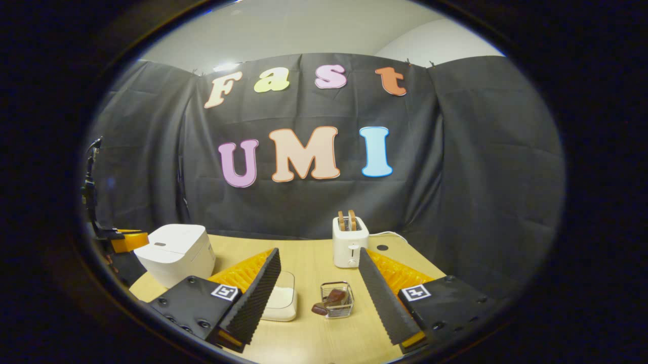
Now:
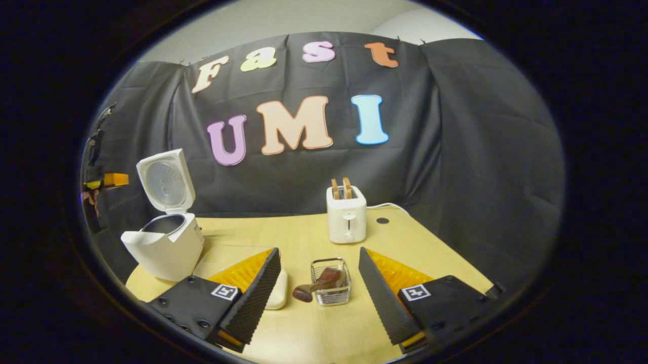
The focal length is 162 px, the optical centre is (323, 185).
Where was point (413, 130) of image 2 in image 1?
[416, 161]
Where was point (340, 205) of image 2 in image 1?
[345, 236]
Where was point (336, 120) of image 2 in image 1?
[344, 151]
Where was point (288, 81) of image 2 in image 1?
[300, 108]
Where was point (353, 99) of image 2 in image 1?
[361, 130]
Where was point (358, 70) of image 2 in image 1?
[367, 98]
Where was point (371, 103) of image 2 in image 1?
[378, 135]
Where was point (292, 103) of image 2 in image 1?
[303, 132]
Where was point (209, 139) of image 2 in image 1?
[220, 159]
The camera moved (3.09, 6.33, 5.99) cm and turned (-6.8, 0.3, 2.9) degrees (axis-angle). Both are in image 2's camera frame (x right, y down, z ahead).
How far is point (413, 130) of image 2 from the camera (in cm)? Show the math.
In image 1: (416, 161)
Lens distortion: too large to triangulate
Depth by eye ≈ 73.4 cm
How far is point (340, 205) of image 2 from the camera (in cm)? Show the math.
In image 1: (345, 236)
Lens distortion: too large to triangulate
Depth by eye ≈ 48.7 cm
